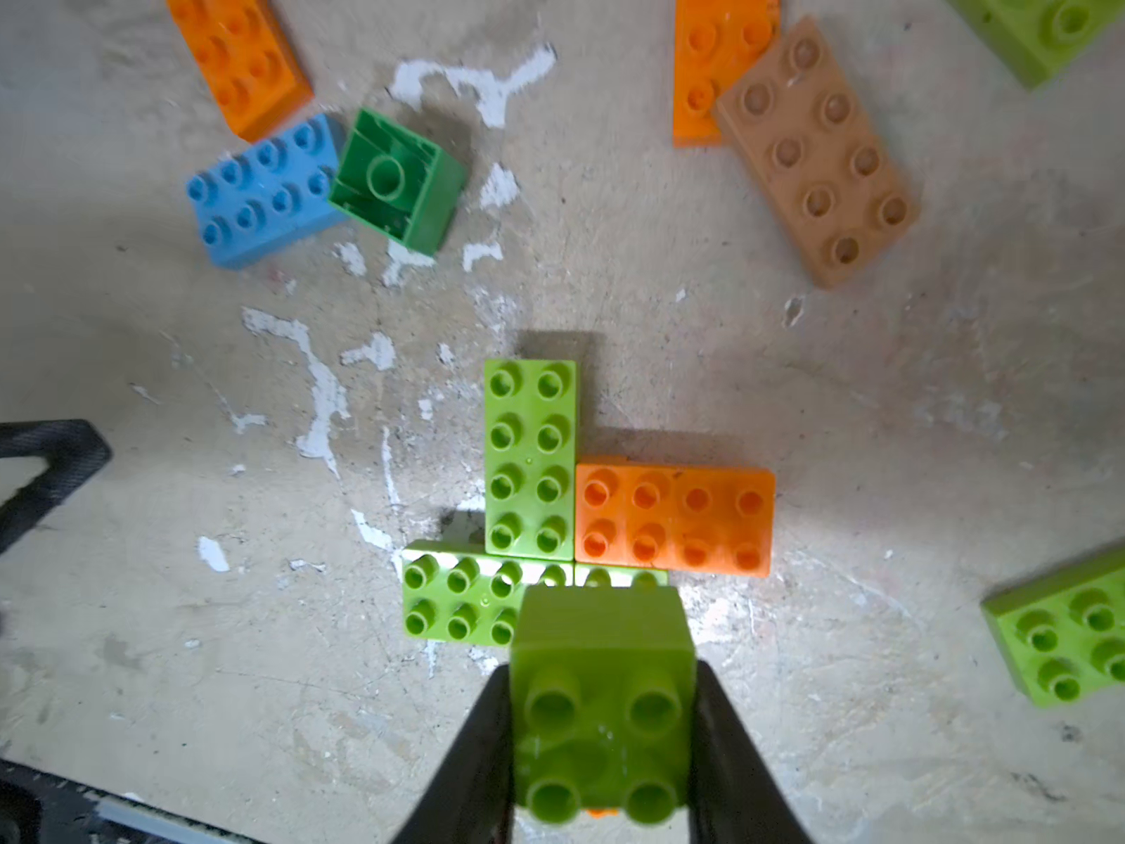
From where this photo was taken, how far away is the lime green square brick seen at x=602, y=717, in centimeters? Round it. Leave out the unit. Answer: 8
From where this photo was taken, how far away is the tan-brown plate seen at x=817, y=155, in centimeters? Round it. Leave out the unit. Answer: 14
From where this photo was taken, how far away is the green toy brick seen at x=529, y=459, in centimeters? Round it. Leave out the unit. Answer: 16
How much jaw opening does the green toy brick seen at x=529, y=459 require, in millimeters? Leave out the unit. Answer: 32
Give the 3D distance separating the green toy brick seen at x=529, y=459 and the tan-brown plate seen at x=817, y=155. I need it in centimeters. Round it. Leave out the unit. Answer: 12
